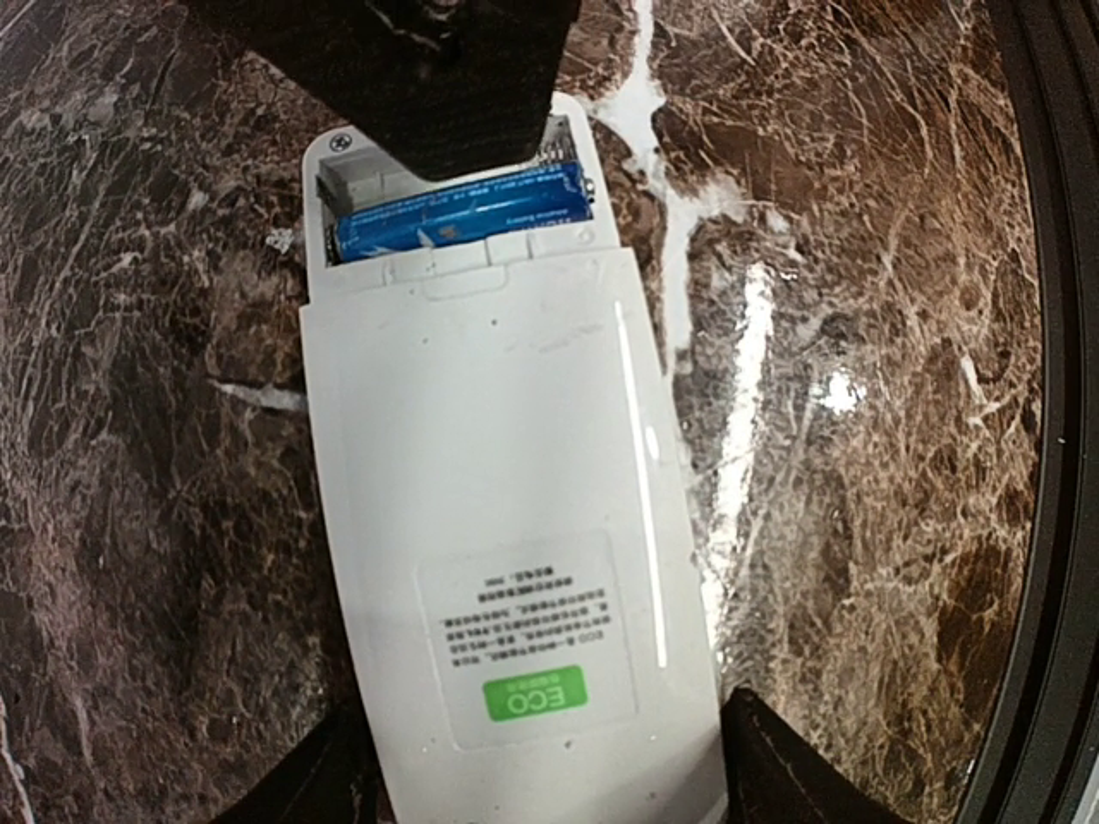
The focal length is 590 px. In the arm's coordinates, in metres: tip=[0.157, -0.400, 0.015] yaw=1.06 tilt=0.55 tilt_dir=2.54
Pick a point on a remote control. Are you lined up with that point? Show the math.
Remote control: at (500, 517)
Going straight down, the gripper lands at: (549, 726)
Error right in the picture ≈ -0.007 m
Error up in the picture ≈ 0.037 m
Picture right, in the arm's axes = (cos(yaw), sin(yaw)) = (cos(1.06), sin(1.06)) = (0.489, 0.872)
Picture up, in the arm's axes = (-sin(yaw), cos(yaw)) = (-0.872, 0.489)
Move = error right × picture right + error up × picture up = -0.007 × (0.489, 0.872) + 0.037 × (-0.872, 0.489) = (-0.036, 0.012) m
Target = tip + move = (0.157, -0.400) + (-0.036, 0.012) = (0.121, -0.388) m
Distance to move = √((-0.036)² + 0.012²) = 0.038 m
Lined up (within 0.02 m)? 0.038 ≥ 0.02, so no
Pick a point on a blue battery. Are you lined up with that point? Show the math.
Blue battery: at (461, 213)
Going straight down, the gripper lands at: (549, 726)
Error right in the picture ≈ -0.013 m
Error up in the picture ≈ 0.085 m
Picture right, in the arm's axes = (cos(yaw), sin(yaw)) = (cos(1.06), sin(1.06)) = (0.489, 0.872)
Picture up, in the arm's axes = (-sin(yaw), cos(yaw)) = (-0.872, 0.489)
Move = error right × picture right + error up × picture up = -0.013 × (0.489, 0.872) + 0.085 × (-0.872, 0.489) = (-0.080, 0.030) m
Target = tip + move = (0.157, -0.400) + (-0.080, 0.030) = (0.077, -0.370) m
Distance to move = √((-0.080)² + 0.030²) = 0.085 m
Lined up (within 0.02 m)? 0.085 ≥ 0.02, so no
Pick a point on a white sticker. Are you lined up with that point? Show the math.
White sticker: at (528, 644)
Going straight down, the gripper lands at: (549, 726)
Error right in the picture ≈ -0.004 m
Error up in the picture ≈ 0.019 m
Picture right, in the arm's axes = (cos(yaw), sin(yaw)) = (cos(1.06), sin(1.06)) = (0.489, 0.872)
Picture up, in the arm's axes = (-sin(yaw), cos(yaw)) = (-0.872, 0.489)
Move = error right × picture right + error up × picture up = -0.004 × (0.489, 0.872) + 0.019 × (-0.872, 0.489) = (-0.019, 0.006) m
Target = tip + move = (0.157, -0.400) + (-0.019, 0.006) = (0.138, -0.394) m
Distance to move = √((-0.019)² + 0.006²) = 0.01992 m
Lined up (within 0.02 m)? 0.01992 < 0.02, so yes
